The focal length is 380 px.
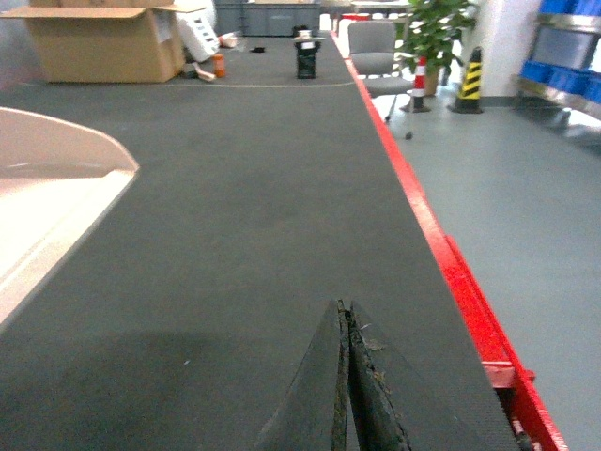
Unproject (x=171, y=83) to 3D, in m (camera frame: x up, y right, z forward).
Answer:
(0.584, -0.528, 1.458)

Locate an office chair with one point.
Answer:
(376,47)

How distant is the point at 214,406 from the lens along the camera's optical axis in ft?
1.07

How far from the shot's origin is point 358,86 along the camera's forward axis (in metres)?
1.36

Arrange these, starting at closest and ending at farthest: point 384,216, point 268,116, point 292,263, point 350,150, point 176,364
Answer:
point 176,364 < point 292,263 < point 384,216 < point 350,150 < point 268,116

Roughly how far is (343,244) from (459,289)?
6.54 inches

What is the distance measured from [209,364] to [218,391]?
3.2 cm

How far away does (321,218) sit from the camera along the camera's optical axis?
0.60 meters

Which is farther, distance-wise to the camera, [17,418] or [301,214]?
[301,214]

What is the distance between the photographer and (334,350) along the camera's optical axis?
7.9 centimetres

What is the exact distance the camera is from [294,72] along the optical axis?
162.8 cm

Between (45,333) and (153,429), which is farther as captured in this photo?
(45,333)

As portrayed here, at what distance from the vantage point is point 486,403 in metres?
0.33

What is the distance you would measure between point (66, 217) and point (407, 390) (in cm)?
29.8

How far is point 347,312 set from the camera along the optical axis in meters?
0.09

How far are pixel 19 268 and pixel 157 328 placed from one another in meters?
0.18

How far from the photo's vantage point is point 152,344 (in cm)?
38.3

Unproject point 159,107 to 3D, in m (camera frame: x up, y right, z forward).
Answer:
(0.389, -0.458, 1.162)
